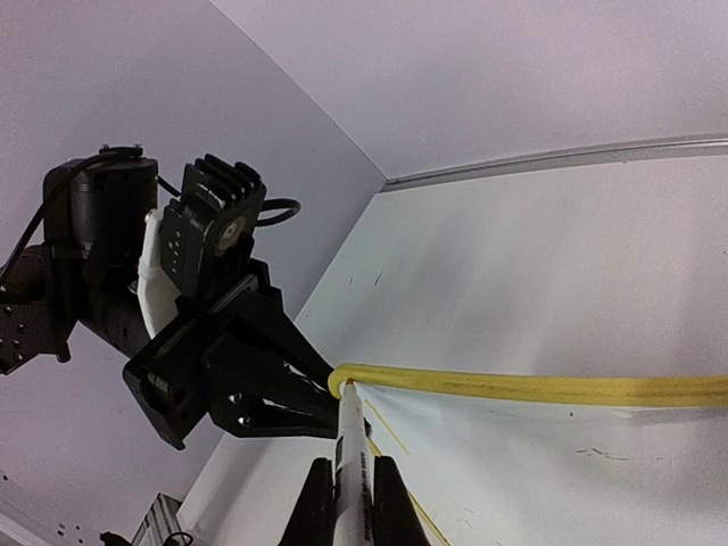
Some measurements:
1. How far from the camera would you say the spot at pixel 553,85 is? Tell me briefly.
The spot at pixel 553,85 is at a depth of 0.403 m.
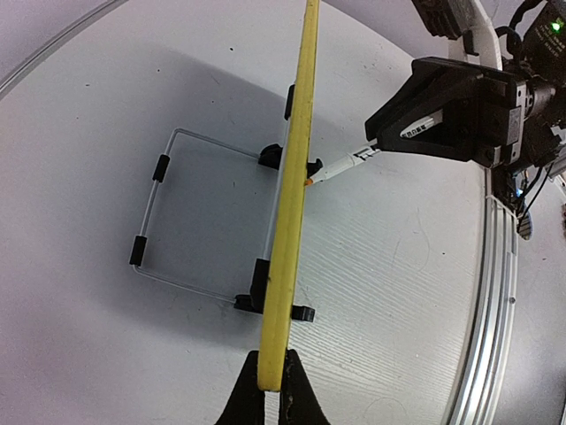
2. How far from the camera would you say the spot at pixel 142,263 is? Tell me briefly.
The spot at pixel 142,263 is at a depth of 0.256 m.
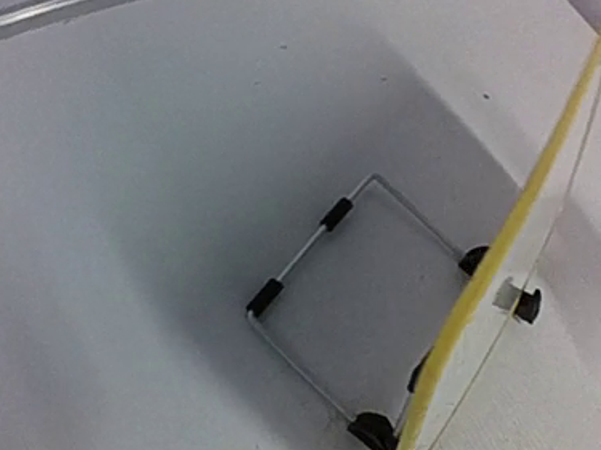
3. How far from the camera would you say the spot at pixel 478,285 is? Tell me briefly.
The spot at pixel 478,285 is at a depth of 0.156 m.
